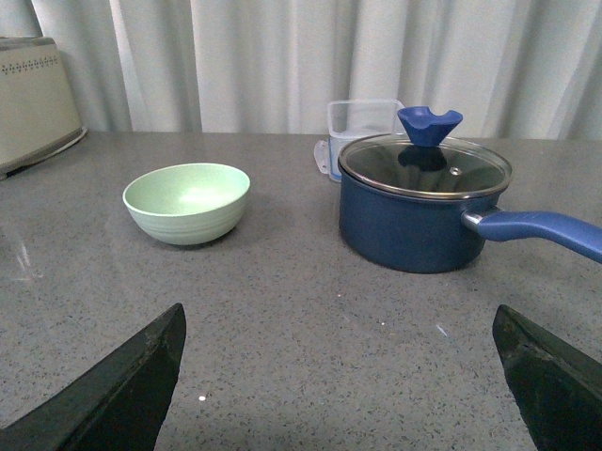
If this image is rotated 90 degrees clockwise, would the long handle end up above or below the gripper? below
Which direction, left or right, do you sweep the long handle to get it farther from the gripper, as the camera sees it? right
